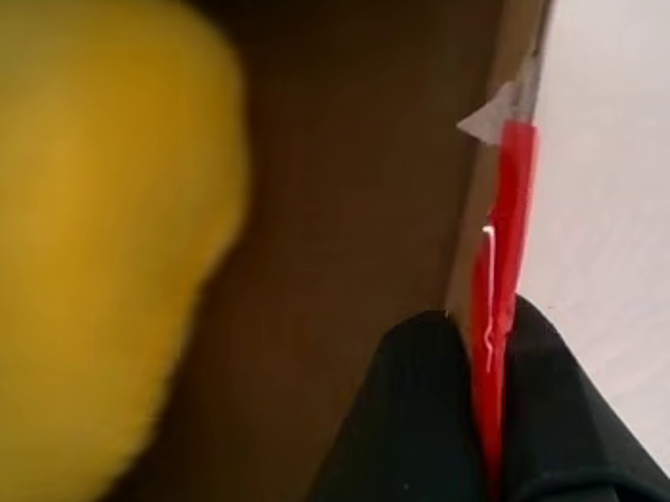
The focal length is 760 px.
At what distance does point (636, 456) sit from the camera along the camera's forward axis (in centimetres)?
6.1

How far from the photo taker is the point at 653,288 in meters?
0.177

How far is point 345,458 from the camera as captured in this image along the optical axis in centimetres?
6.3

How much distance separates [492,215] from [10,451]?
76 millimetres

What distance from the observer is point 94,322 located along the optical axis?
0.110 m

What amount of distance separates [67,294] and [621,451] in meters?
0.076

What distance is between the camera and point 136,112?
0.112m

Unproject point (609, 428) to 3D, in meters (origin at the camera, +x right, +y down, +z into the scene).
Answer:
(0.024, 0.015, 0.063)

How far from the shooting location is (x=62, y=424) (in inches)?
4.33

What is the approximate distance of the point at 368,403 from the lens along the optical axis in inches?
2.69

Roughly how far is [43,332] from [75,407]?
0.012m

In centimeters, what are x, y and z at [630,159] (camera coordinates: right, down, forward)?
(7.2, -2.2, 17.8)

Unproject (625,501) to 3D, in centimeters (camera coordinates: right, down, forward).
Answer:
(2.3, 2.0, 5.8)

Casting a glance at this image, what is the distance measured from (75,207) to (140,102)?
1.8 centimetres

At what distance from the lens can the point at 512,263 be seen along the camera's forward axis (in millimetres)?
70

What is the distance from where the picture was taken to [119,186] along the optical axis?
110 millimetres
